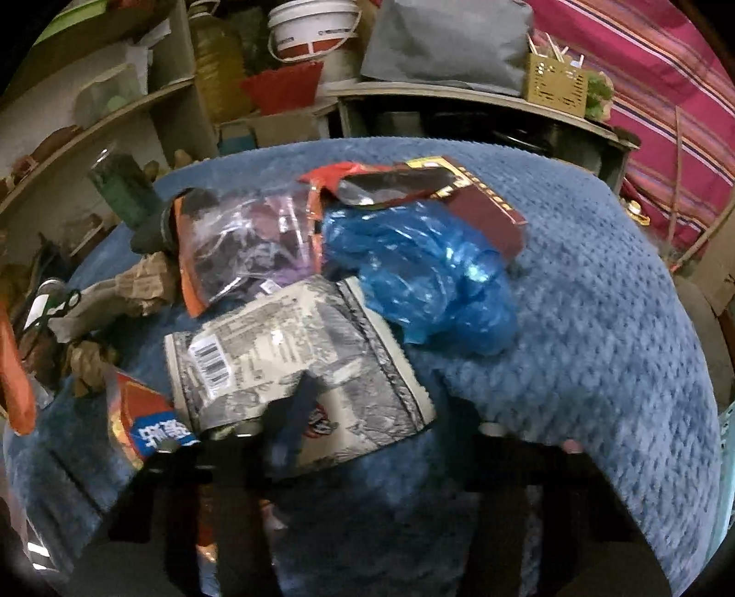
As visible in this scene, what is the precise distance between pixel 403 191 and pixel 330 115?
60.7 centimetres

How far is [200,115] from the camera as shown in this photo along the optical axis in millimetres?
530

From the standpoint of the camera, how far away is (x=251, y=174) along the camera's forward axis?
295mm

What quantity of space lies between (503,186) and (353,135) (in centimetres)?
56.5

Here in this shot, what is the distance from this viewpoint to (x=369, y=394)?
0.351 feet

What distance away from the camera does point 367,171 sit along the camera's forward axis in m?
0.18

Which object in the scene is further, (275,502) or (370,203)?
(370,203)

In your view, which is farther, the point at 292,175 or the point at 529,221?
the point at 292,175

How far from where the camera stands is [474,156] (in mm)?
272

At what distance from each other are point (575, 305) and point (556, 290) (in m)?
0.02

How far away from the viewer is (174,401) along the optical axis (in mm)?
111

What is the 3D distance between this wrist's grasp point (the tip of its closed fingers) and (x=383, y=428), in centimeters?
3.2

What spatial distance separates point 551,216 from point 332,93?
0.59 metres

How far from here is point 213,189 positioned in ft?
0.96

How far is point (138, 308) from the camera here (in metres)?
0.16

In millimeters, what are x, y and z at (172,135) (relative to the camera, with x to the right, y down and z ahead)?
(-599, -507, 595)

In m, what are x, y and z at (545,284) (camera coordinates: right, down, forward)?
(0.112, -0.011, 0.153)

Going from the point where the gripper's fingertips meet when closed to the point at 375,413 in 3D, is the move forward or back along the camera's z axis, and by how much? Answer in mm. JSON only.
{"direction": "back", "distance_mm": 27}

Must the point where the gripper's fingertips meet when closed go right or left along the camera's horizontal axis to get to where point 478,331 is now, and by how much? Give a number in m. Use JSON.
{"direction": "right", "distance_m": 0.042}

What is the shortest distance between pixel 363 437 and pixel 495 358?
0.243ft

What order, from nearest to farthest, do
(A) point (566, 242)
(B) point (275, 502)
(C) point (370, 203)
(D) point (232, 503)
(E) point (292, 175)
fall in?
(D) point (232, 503) → (B) point (275, 502) → (C) point (370, 203) → (A) point (566, 242) → (E) point (292, 175)

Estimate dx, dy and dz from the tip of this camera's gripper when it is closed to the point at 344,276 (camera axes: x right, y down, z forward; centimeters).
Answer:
(-1.3, -4.9, 0.9)

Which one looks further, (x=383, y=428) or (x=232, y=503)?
(x=383, y=428)

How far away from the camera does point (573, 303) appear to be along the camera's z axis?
140mm

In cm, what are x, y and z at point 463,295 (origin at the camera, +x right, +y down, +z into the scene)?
(3.6, -0.3, 10.3)

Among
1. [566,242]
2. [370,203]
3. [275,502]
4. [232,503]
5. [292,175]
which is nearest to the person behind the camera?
[232,503]

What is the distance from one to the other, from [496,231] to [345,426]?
12.5 cm
